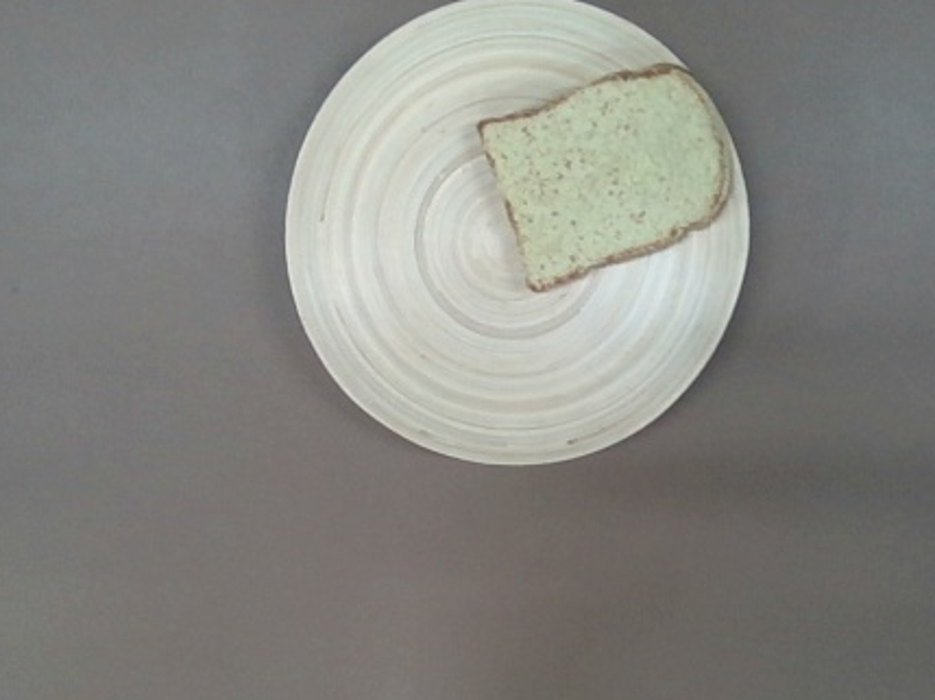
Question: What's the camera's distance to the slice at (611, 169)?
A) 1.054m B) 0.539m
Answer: B) 0.539m

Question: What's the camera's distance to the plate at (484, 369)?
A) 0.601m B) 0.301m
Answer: A) 0.601m

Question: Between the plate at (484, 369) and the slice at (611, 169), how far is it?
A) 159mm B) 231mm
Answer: A) 159mm

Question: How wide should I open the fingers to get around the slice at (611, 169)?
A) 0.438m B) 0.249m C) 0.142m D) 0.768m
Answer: C) 0.142m

